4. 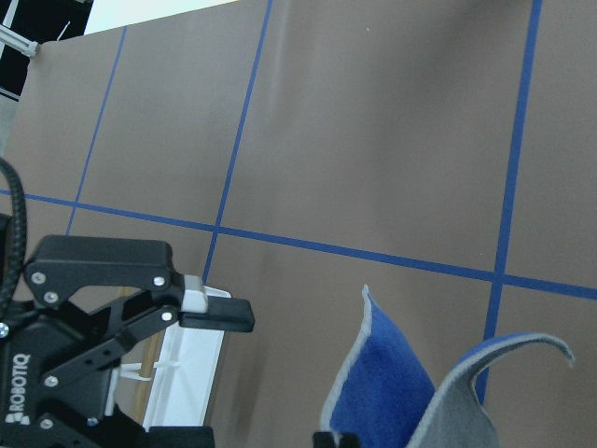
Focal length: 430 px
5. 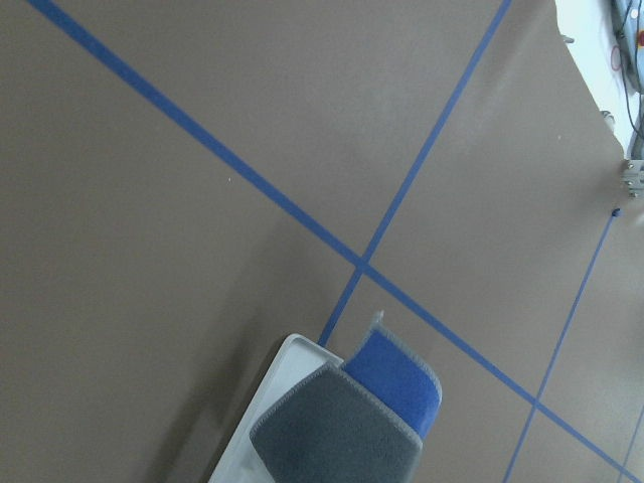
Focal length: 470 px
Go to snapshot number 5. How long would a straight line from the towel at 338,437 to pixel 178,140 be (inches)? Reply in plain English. That's roughly 9.2 inches.
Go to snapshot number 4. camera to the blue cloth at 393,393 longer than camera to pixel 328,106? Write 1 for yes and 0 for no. 0
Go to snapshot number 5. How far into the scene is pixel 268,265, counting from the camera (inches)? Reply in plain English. About 15.4 inches.
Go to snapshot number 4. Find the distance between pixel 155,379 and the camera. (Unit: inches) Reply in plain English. I'd estimate 26.2 inches.
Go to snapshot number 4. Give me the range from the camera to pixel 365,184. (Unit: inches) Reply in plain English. Pixel 365,184 sits about 21.9 inches away.
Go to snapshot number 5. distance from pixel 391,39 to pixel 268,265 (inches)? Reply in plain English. Roughly 9.4 inches in a straight line.
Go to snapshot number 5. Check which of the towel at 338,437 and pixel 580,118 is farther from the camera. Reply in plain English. Pixel 580,118 sits farther back.
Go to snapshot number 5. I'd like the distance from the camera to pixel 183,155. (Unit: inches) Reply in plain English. 13.3 inches, roughly.
